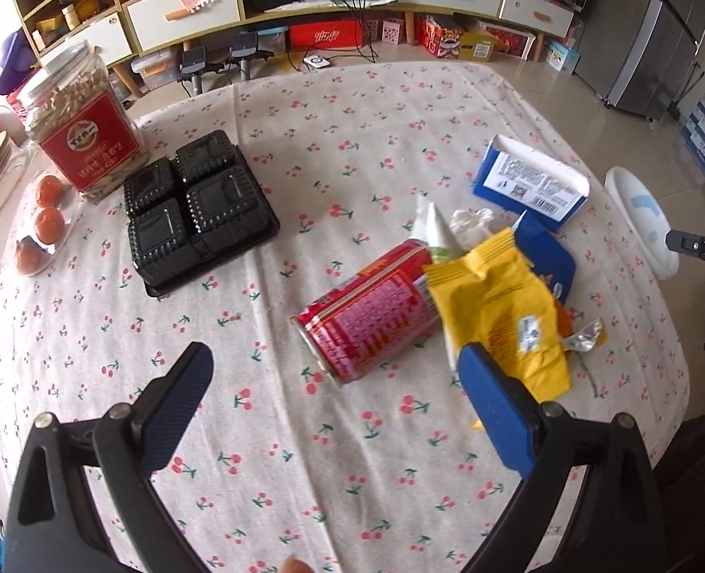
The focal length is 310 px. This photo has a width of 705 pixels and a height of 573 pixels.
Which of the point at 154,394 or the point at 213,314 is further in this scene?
the point at 213,314

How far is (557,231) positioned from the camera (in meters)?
0.24

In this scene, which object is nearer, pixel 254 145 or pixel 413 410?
pixel 413 410

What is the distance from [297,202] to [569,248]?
0.809 ft

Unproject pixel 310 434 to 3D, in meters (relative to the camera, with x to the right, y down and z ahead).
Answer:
(-0.024, 0.089, 0.168)

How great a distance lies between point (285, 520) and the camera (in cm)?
14.4

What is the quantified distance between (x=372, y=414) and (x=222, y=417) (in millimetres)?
93

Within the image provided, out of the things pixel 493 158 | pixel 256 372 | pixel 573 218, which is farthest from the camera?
pixel 573 218

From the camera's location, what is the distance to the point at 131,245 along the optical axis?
0.17 meters

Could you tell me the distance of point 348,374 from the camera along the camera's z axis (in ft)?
0.50

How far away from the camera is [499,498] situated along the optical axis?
0.15 meters

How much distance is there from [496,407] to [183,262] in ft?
0.65

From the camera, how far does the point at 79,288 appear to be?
0.19 metres

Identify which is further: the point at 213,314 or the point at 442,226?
the point at 213,314

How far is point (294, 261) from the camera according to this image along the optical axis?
21.3 cm

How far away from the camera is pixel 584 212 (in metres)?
0.25

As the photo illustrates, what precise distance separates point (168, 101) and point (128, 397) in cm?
104.7

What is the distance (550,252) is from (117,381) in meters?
0.34

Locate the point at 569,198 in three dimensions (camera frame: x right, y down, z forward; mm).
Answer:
(176, -65, 194)

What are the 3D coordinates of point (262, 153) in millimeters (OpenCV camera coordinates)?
(-81, -119, 250)

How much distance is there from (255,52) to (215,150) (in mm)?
845

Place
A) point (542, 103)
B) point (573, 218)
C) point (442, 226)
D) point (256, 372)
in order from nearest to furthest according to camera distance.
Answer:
point (442, 226) < point (256, 372) < point (573, 218) < point (542, 103)

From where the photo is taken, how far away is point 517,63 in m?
1.00
